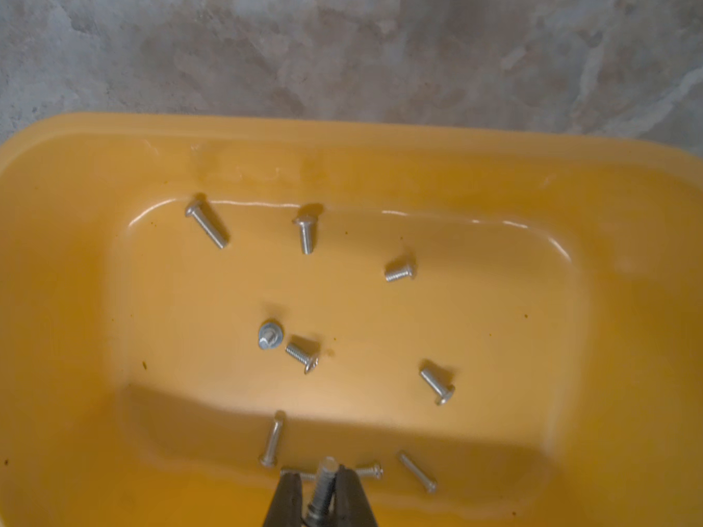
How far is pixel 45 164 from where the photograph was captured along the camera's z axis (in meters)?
0.111

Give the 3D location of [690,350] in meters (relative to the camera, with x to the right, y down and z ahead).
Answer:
(0.106, 0.026, 0.121)

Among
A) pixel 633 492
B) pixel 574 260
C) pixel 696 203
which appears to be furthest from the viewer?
pixel 574 260

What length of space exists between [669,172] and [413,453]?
0.144 metres

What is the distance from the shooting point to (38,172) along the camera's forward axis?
11.2cm

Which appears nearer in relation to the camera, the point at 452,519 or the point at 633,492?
the point at 633,492

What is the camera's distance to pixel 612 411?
5.91 inches

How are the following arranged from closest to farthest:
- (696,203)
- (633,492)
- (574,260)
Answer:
(696,203) < (633,492) < (574,260)

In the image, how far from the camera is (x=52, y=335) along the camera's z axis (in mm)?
140

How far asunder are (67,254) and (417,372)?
0.168 meters

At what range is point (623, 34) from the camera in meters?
0.161

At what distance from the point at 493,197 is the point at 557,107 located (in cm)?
5.1

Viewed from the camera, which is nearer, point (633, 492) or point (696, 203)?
point (696, 203)

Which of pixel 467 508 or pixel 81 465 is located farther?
pixel 467 508

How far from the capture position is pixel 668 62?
16.2cm

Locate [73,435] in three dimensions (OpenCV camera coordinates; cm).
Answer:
(-13.2, 7.6, 14.9)

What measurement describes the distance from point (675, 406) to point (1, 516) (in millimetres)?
243

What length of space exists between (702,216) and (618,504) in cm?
10.3

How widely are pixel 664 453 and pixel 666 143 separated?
0.116 meters

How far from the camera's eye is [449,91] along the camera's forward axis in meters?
0.164

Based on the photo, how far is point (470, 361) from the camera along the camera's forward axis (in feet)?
0.563

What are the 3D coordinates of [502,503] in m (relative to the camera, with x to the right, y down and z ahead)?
(0.074, 0.111, 0.175)

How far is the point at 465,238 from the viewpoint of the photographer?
0.541 ft
